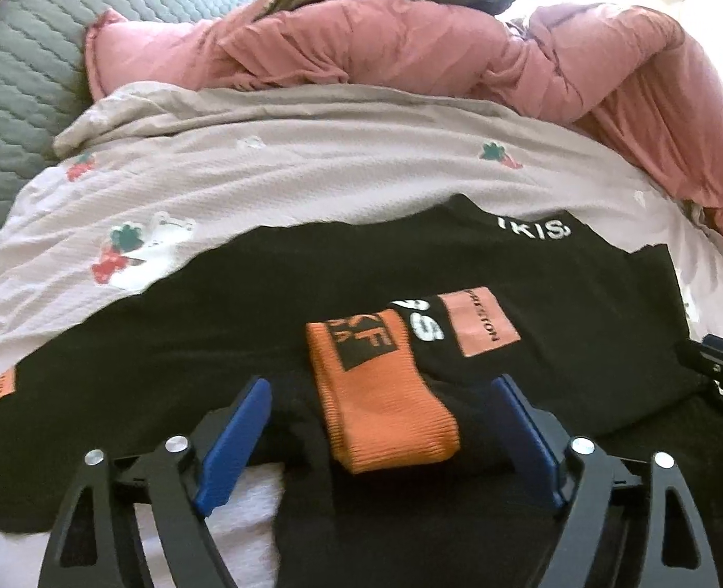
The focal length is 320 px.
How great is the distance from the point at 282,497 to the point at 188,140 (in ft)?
1.33

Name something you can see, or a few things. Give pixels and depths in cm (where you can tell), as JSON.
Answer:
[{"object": "grey quilted cover", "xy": [10, 96]}, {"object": "bunched pink quilt", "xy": [379, 44], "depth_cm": 35.2}, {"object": "black garment", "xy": [223, 320], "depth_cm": 17.0}]

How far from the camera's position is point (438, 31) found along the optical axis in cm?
34.7

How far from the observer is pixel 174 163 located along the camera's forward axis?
294 millimetres

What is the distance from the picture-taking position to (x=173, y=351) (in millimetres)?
152

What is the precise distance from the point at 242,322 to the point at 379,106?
368mm

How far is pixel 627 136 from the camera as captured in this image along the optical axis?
0.40 meters

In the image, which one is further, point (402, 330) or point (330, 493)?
point (402, 330)

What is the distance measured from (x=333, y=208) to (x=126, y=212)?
0.20 m

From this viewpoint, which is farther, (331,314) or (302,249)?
(302,249)

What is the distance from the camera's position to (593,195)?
0.34 meters

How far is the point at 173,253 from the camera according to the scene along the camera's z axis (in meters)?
0.21

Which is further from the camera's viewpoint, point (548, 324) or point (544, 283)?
point (544, 283)

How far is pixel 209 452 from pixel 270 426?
0.06 metres

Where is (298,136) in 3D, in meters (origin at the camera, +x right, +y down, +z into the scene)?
(-0.077, -0.188, 0.347)

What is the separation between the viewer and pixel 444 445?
0.12 m

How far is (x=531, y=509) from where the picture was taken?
10.7cm

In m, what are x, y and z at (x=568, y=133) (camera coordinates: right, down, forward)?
(0.341, -0.270, 0.403)
